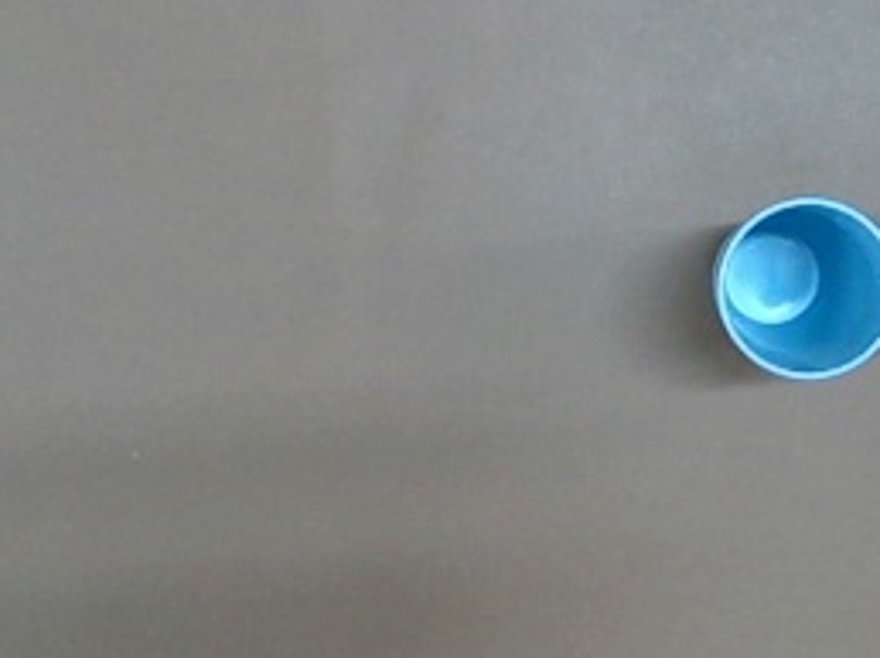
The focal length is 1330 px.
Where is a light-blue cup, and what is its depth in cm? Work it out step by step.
Pixel: (810, 284)
Edges: (745, 352), (873, 225)
Size in the image = sqrt((873 - 745)**2 + (352 - 225)**2) = 180 px
Actual size ~ 9.1 cm
Depth = focal length * actual size / size in the image = 1330 * 9.1 / 180 = 67.2 cm
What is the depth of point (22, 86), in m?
0.684
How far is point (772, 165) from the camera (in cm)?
67.5
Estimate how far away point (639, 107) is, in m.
0.675
